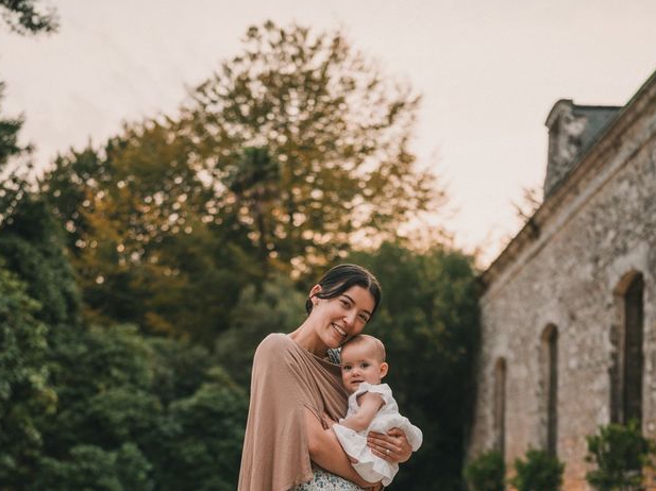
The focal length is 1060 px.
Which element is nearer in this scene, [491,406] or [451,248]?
[491,406]

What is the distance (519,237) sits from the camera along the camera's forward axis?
62.0 feet

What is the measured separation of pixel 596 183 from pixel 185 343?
15.0 meters

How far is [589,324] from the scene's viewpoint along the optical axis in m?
14.2

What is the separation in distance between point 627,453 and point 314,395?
8.20 meters

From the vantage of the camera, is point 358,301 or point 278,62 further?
point 278,62

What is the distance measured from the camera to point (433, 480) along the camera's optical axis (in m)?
24.4

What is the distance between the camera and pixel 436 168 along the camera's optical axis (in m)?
32.7

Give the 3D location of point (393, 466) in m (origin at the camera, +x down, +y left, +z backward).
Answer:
(0.77, -0.23, -3.69)

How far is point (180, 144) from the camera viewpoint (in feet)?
108

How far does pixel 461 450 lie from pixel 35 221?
41.0 feet

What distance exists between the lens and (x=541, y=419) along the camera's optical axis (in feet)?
56.5

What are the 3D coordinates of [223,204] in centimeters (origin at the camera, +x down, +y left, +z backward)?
(-126, 321, -3260)

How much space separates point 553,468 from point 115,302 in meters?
20.1

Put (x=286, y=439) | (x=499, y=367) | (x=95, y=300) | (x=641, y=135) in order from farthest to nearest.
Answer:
(x=95, y=300)
(x=499, y=367)
(x=641, y=135)
(x=286, y=439)

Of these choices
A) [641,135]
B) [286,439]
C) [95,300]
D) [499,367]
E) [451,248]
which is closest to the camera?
[286,439]

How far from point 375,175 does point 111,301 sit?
29.5 feet

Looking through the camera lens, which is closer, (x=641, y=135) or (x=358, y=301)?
(x=358, y=301)

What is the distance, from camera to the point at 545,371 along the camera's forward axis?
57.0 feet

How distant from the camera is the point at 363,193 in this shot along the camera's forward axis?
31.6 metres

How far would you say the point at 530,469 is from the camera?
1515cm

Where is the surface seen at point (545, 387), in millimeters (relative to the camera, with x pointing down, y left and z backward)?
(2333, -3582, -17361)

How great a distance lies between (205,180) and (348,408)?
29.7 metres
